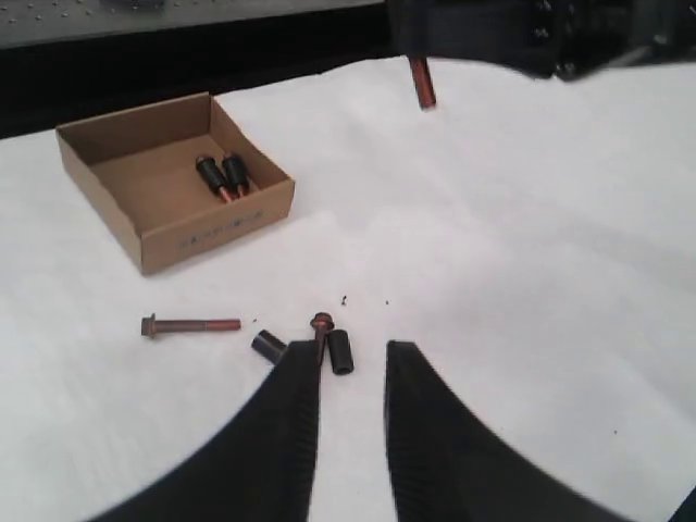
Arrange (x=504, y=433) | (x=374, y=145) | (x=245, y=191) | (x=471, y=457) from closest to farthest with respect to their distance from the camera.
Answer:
1. (x=471, y=457)
2. (x=504, y=433)
3. (x=245, y=191)
4. (x=374, y=145)

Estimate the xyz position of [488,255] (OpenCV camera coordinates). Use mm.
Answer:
(150, 19, 576)

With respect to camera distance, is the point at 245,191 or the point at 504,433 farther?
the point at 245,191

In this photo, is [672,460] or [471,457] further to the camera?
[672,460]

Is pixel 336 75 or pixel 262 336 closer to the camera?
pixel 262 336

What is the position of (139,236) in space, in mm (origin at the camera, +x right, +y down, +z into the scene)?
(-162, -1, 418)

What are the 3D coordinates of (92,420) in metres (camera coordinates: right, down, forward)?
(-0.178, 0.127, 0.376)

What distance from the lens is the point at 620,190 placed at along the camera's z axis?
2.241 feet

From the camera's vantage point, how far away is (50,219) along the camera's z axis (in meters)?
0.487

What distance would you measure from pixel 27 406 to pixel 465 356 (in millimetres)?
342

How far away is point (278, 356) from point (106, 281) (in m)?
0.163

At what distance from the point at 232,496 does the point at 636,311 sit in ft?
1.932

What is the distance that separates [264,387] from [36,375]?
0.370m

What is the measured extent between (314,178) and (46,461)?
1.196ft

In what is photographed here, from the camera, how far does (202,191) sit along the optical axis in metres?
0.522

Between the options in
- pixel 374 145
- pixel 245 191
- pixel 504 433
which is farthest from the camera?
pixel 374 145

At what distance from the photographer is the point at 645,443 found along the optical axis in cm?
45.6

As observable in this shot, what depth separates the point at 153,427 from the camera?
1.252 feet

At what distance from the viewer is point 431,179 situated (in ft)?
2.044

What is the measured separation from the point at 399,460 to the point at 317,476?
313 mm

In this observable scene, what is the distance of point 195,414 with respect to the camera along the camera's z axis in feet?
1.291

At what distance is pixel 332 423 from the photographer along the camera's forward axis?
41.1cm

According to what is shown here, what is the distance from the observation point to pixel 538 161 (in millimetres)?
680
